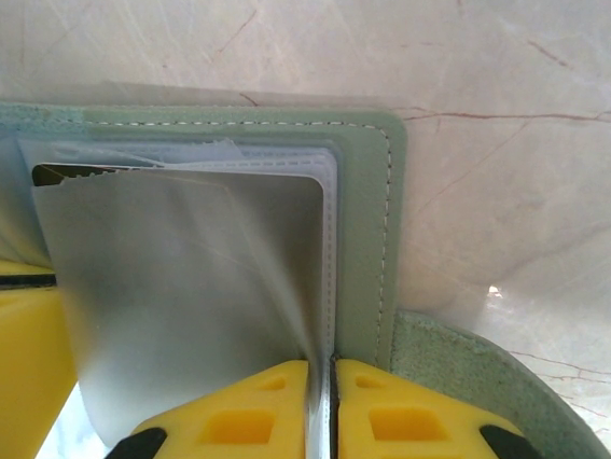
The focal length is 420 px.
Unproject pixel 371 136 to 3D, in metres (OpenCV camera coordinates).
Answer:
(0.011, -0.016, 0.073)

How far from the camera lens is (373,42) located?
0.067 m

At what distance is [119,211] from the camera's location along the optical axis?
0.086m

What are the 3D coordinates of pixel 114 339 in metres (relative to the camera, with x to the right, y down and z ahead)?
(-0.043, 0.025, 0.097)

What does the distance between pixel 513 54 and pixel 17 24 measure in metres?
0.087

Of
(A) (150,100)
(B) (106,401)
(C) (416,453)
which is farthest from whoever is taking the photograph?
(B) (106,401)

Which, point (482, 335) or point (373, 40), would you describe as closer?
point (373, 40)

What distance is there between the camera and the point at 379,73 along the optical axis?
0.225 ft

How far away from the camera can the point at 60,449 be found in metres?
0.126

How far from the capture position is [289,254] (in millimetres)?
82

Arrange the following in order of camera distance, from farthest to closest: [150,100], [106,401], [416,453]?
[106,401] > [150,100] > [416,453]

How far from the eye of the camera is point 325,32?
0.068 metres

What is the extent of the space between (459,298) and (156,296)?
6.3 cm

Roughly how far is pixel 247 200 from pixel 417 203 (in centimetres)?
3.2

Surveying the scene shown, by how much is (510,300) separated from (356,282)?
0.030m

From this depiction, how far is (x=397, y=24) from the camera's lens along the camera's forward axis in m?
0.065

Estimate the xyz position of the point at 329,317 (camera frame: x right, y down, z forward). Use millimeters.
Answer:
(5, 18, 87)

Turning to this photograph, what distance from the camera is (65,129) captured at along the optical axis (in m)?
0.083

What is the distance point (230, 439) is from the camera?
0.071m

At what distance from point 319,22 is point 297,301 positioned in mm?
51

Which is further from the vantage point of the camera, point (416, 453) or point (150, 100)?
point (150, 100)

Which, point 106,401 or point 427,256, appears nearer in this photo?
point 427,256

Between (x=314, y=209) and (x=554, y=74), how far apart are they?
1.75 inches
